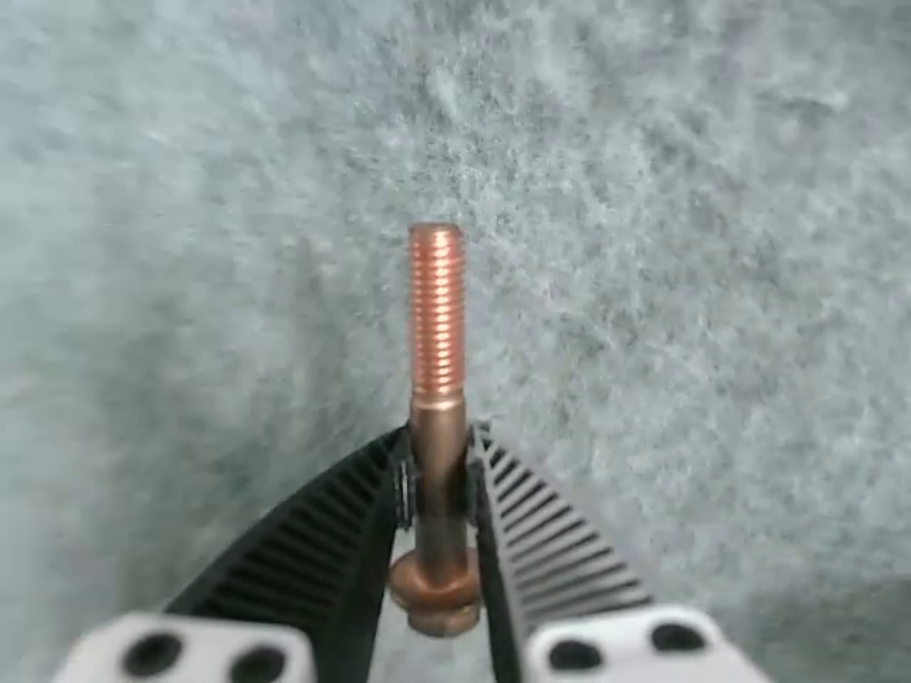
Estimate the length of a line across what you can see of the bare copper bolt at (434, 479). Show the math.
Actual size ≈ 7.9 cm
Edges: (434, 224), (434, 635)
Size in pixels = 635 - 224 = 411 px
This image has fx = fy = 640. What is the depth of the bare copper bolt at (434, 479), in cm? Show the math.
Distance from the camera = focal length × actual size / size in pixels = 640 × 7.9 / 411 = 12.3 cm
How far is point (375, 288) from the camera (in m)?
0.178
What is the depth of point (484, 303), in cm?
17.5
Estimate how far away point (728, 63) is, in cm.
14.7
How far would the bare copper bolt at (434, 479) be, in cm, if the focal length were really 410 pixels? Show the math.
Distance from the camera = focal length × actual size / size in pixels = 410 × 7.9 / 411 = 7.9 cm
